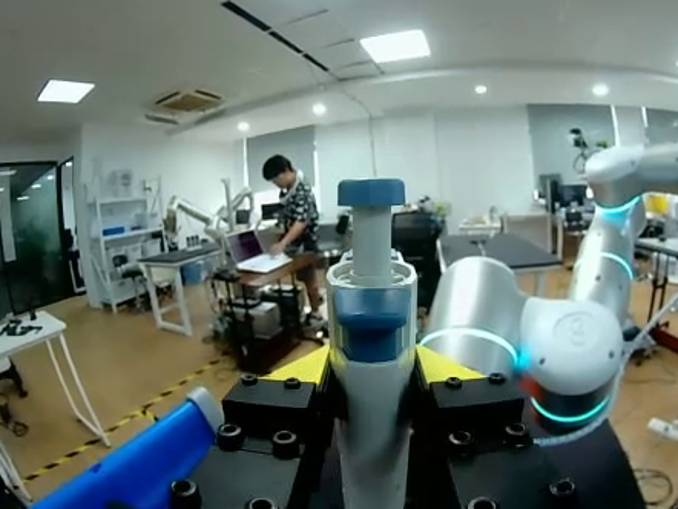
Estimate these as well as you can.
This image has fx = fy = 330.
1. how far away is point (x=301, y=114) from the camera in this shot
Point (x=301, y=114) sits about 4.76m away.
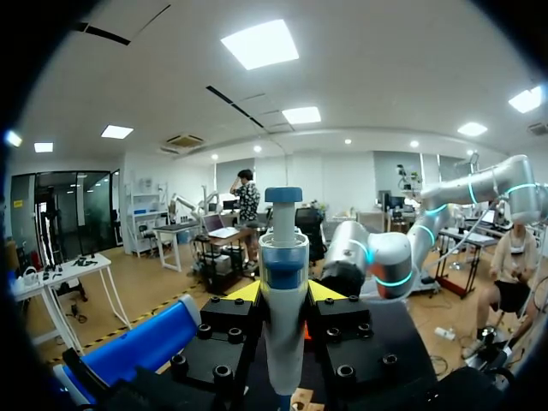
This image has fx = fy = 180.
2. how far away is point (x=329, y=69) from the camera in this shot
Point (x=329, y=69) sits about 1.53m away.
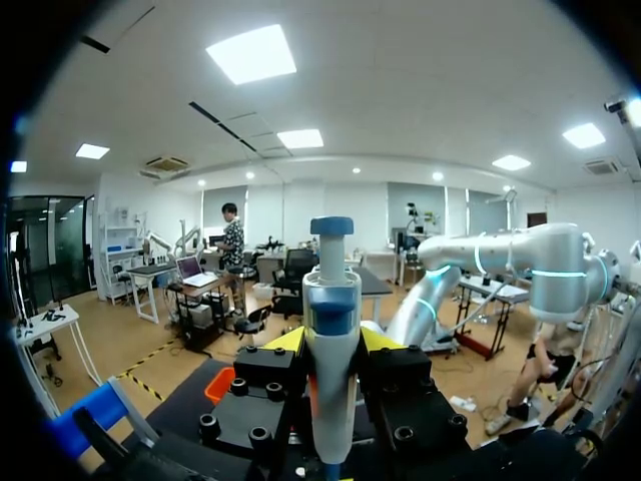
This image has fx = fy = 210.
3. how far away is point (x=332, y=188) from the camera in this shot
Point (x=332, y=188) sits about 5.08m away.
